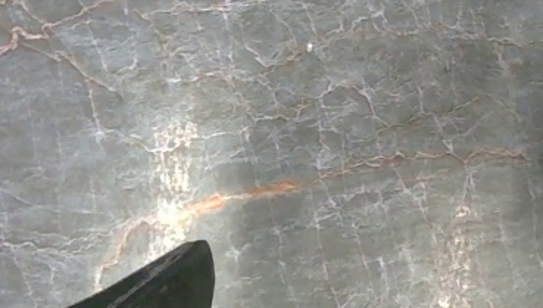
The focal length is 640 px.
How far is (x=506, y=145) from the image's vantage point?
0.29 meters

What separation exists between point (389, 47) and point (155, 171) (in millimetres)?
120

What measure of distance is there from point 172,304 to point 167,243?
0.17 meters

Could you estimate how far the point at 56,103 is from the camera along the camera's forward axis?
297mm

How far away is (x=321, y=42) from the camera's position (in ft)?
0.97

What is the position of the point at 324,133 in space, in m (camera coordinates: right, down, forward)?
(0.025, -0.009, 0.295)

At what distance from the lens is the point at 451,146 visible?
0.968 feet

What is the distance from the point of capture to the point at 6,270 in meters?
0.30

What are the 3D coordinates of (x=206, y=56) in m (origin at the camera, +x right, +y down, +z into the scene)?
(-0.027, -0.043, 0.296)

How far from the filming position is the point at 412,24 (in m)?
0.29

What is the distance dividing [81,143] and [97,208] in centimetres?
2.9

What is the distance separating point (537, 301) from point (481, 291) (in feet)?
0.10

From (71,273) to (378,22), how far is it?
17.7 centimetres

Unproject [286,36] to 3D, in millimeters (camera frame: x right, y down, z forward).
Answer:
(8, -53, 295)

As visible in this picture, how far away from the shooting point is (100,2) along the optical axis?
29.6 cm

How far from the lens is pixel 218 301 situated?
296 mm

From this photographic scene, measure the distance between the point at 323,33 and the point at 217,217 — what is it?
9.7 cm

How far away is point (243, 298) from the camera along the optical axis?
296mm
